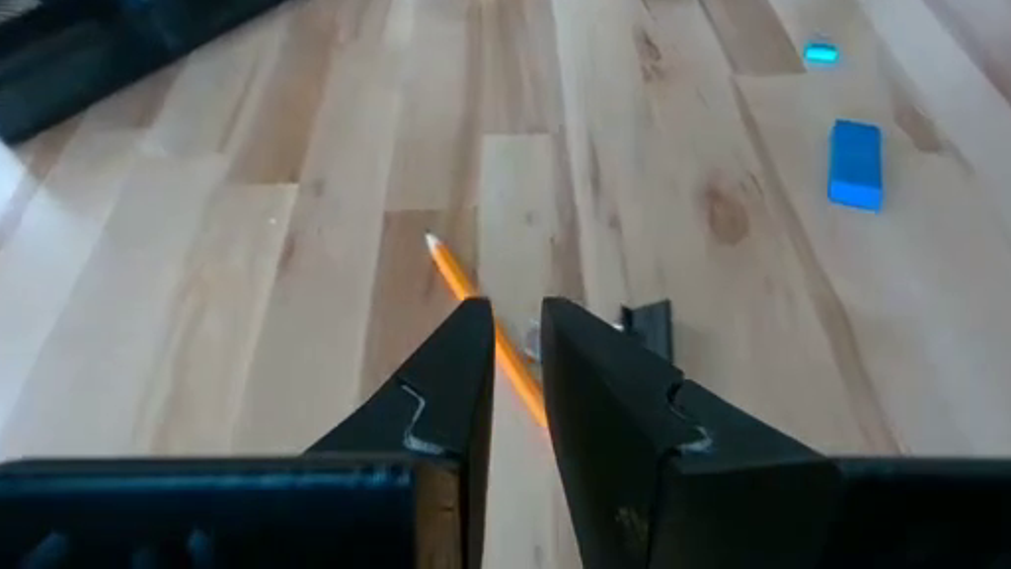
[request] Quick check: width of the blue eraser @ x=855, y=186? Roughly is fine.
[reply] 2 cm.
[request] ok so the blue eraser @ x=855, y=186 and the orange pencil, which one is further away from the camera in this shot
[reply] The blue eraser.
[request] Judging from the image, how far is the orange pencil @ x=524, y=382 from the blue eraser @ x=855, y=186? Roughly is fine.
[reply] 17 cm.
